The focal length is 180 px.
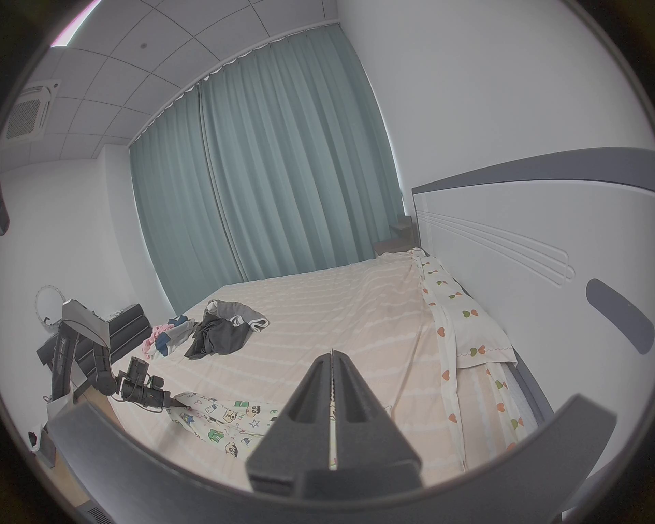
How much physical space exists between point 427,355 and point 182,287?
277.1 centimetres

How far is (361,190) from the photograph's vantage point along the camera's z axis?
1506 mm

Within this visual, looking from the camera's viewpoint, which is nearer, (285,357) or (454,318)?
(454,318)

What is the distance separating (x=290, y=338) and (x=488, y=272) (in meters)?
0.720

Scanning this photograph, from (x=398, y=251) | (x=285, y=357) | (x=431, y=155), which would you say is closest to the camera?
(x=285, y=357)

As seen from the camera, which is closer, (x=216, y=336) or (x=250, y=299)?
(x=216, y=336)

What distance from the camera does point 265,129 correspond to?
4.466ft

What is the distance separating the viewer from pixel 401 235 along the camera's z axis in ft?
4.724

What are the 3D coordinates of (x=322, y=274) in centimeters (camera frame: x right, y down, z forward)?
(-3.4, 9.3, 132.7)

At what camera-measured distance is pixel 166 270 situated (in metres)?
1.953

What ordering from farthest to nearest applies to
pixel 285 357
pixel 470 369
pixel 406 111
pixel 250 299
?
pixel 250 299, pixel 406 111, pixel 285 357, pixel 470 369

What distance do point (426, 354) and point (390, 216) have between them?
141.7cm

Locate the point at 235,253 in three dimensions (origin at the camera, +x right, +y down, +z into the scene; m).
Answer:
(-0.986, -0.087, 1.776)

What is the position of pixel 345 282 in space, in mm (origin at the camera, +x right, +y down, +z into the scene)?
(109, 120, 1044)

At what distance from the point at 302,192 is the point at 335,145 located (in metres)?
0.521

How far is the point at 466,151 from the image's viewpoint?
0.378 m

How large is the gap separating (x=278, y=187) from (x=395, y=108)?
45.10 inches

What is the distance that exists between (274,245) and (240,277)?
56.8 cm

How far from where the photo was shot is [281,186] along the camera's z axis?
1519 millimetres

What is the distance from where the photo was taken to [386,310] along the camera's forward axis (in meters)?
0.518

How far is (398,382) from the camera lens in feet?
1.094

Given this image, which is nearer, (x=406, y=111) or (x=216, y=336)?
(x=216, y=336)

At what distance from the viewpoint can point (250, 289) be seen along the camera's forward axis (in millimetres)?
1437
